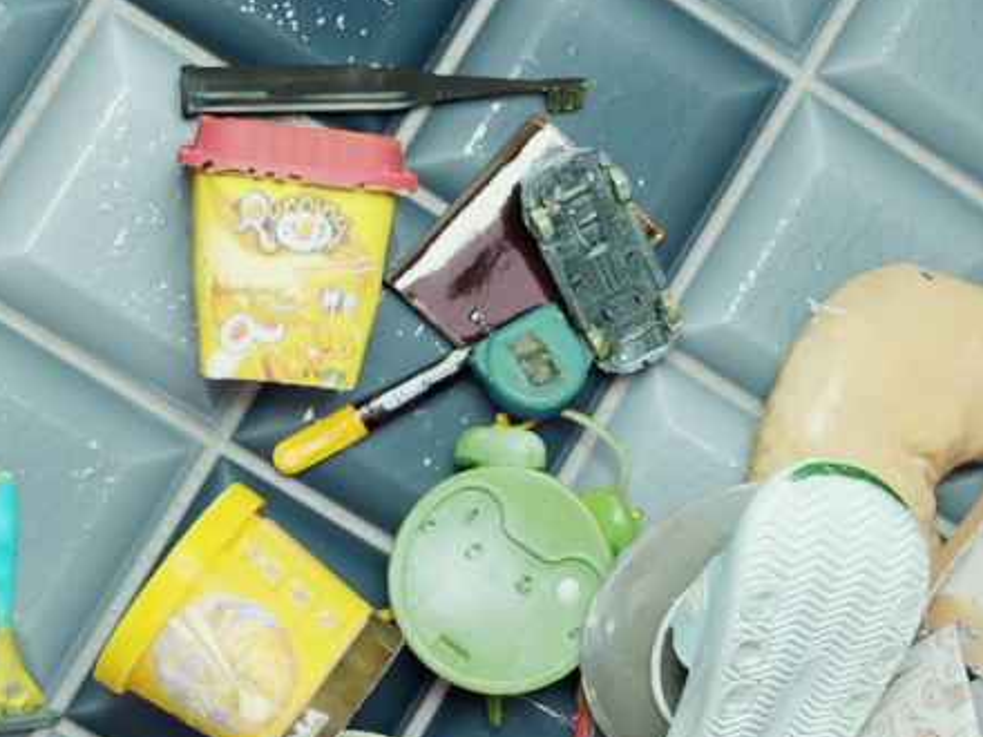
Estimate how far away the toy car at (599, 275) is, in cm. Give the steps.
Edges: (555, 153), (654, 364)
True span: about 12.1 cm
Span in pixels = sqrt((654 - 555)^2 + (364 - 153)^2) = 233 px
Focal length: about 2050 px
Depth = focal length * true span / span in pixels = 2050 * 12.1 / 233 = 106.5 cm
